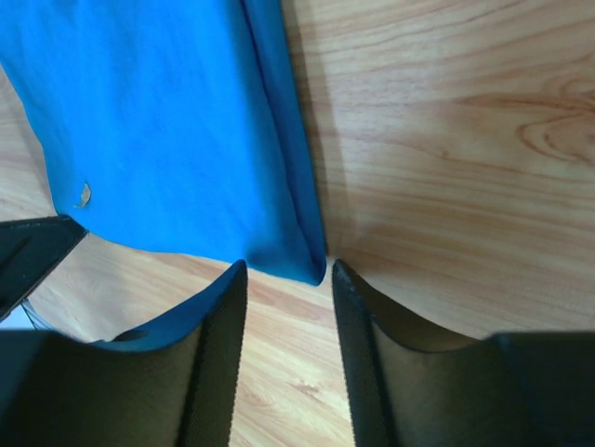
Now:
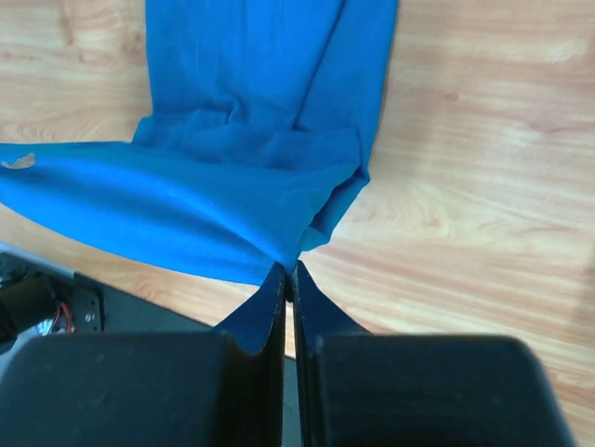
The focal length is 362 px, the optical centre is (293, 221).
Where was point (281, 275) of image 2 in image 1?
on the gripper
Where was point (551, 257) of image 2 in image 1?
out of view
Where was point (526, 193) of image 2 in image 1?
out of view
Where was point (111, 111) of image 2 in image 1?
[105, 276]
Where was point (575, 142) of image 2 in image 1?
out of view
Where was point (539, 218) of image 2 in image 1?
out of view
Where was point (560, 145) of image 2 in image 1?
out of view
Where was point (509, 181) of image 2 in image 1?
out of view
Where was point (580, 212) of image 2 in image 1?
out of view
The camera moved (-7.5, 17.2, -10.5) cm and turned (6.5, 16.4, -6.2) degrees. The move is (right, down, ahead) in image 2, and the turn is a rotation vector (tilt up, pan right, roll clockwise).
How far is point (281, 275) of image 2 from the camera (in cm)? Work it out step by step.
Same point in image 1: it moves with the camera, so can't triangulate
Depth ≈ 12.6 cm
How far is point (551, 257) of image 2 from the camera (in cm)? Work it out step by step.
Same point in image 1: out of view, so can't triangulate
Depth ≈ 24.6 cm
